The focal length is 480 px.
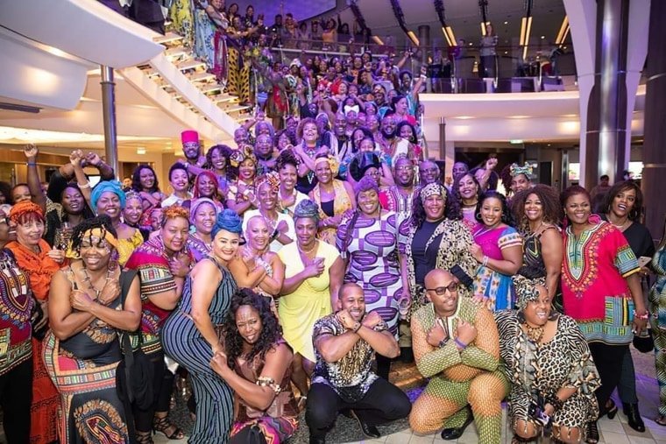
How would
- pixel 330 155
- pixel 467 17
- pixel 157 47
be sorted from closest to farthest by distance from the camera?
pixel 330 155
pixel 157 47
pixel 467 17

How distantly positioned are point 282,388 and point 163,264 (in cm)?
109

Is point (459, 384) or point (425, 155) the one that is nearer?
point (459, 384)

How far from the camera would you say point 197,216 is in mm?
3637

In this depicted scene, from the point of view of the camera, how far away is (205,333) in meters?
2.77

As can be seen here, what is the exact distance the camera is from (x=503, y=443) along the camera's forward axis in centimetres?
329

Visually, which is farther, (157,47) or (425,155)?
(425,155)

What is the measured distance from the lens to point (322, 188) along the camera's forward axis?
191 inches

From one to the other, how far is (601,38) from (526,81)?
26.6 feet

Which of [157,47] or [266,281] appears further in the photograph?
[157,47]

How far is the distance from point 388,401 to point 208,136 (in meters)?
10.8

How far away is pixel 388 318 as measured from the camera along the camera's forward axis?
3910 millimetres

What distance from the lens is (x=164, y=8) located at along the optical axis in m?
8.27

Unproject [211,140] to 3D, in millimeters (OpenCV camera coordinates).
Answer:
(-3331, -2237, 13297)

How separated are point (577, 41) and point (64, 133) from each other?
37.8 ft

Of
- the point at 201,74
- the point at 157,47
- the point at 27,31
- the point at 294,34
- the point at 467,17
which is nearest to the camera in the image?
the point at 27,31

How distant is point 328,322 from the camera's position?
3.20 metres

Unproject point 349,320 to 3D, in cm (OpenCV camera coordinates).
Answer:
(10, 63, 309)

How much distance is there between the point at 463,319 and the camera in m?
3.15

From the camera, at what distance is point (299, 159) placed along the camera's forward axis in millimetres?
5680

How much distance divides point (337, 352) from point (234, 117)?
11.2 m

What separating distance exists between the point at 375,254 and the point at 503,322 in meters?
1.12

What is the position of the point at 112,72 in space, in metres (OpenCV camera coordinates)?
(-3.69, -2.51, 8.12)
